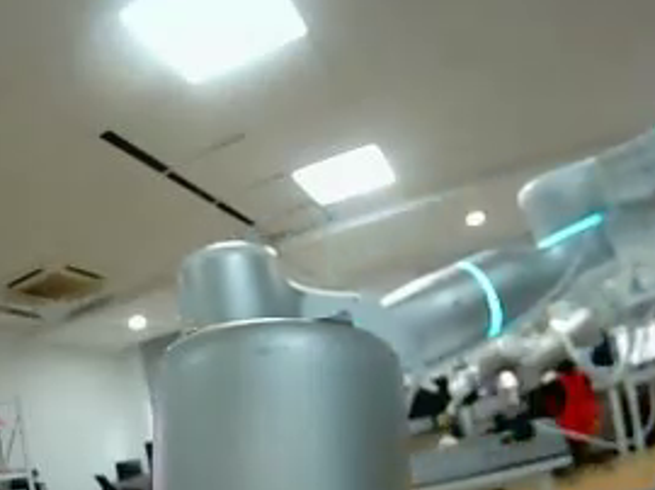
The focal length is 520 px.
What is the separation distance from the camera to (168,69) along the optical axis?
2.220 m

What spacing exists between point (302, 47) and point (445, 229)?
9.314ft

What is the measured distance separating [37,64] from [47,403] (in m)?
4.133

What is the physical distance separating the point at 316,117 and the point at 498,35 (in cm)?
112.4

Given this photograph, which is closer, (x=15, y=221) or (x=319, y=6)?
(x=319, y=6)

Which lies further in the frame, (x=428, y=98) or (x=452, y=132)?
(x=452, y=132)

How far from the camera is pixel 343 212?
4170 millimetres

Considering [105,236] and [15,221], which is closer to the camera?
[15,221]

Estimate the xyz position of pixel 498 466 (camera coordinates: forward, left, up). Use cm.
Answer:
(154.2, -58.6, -72.5)

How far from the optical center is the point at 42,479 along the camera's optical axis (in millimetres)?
4255

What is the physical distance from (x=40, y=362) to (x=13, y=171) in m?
3.163

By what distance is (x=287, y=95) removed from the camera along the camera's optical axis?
2646 millimetres

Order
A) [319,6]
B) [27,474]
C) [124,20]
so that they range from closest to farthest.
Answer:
[124,20] < [319,6] < [27,474]

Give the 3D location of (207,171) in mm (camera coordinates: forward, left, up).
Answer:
(3155, 745, 476)

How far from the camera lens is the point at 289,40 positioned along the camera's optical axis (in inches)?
88.36

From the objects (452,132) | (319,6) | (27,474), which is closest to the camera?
(319,6)

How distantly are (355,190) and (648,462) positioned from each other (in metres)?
3.180

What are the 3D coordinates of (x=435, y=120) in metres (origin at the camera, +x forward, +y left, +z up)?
(3.145, -0.681, 0.799)

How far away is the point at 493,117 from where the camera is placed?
3.230 metres

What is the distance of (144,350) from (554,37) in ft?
18.531

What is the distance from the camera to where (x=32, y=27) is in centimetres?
169.5

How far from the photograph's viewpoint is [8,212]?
2834mm

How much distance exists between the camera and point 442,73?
2.710 meters
